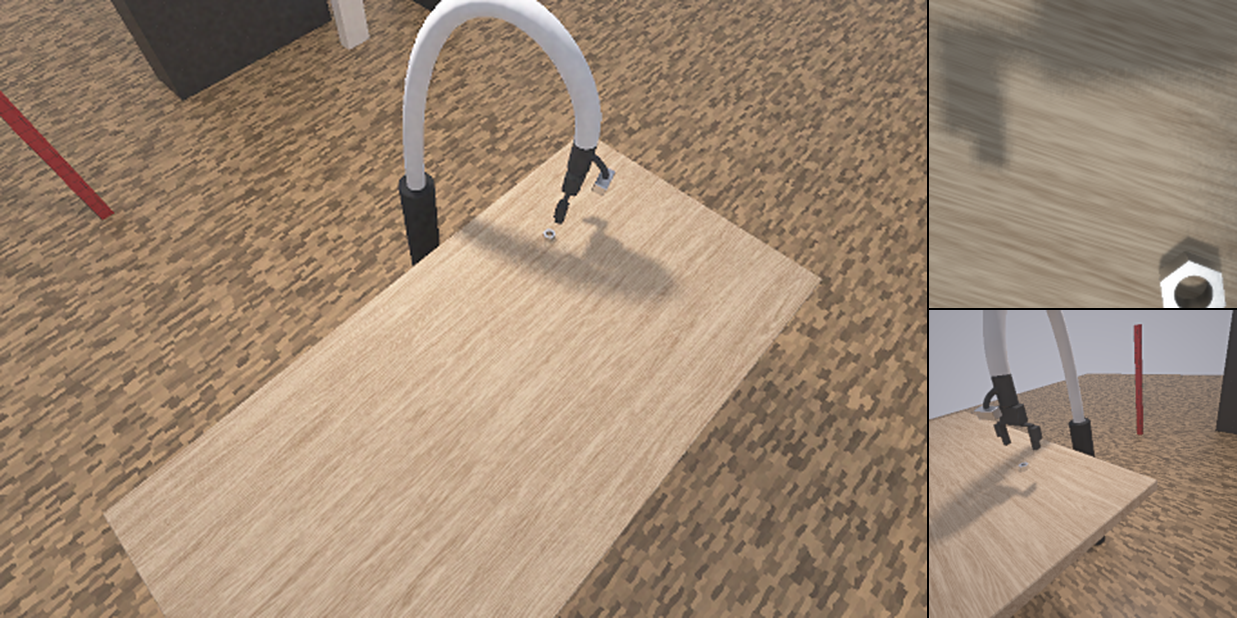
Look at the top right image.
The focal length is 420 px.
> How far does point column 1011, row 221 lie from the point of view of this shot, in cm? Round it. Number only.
19
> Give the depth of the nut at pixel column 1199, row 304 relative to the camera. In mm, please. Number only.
177
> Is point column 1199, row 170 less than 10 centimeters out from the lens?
No.
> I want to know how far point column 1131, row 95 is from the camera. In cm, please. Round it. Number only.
18
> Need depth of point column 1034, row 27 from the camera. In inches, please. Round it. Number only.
7
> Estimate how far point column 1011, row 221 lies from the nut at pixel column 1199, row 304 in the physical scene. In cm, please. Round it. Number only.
9
